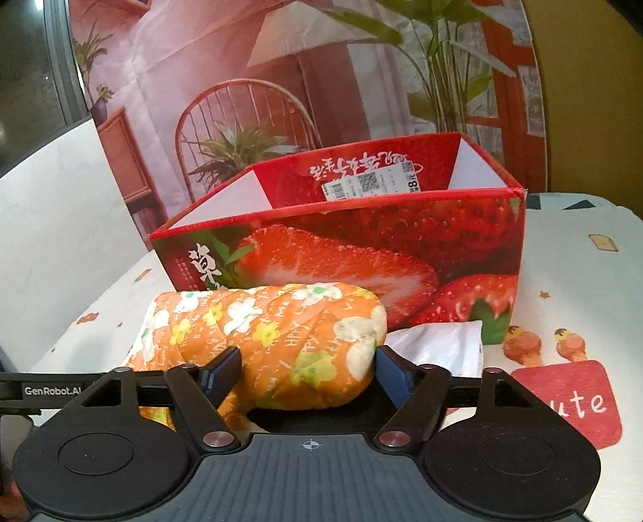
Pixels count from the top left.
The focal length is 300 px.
Input: How much more depth does the point at <109, 297> have than the point at <310, 182>?
Output: 9.1 cm.
Input: Please compute the straight-line distance between the point at <109, 297> and the point at <289, 389>.
Output: 55.5 cm.
Input: Of the two, the point at <551, 190> and the point at <289, 389>, which is closest to the camera?
Output: The point at <289, 389>.
Input: What's the distance from my viewpoint to the point at <422, 270>?
Output: 19.4 cm.
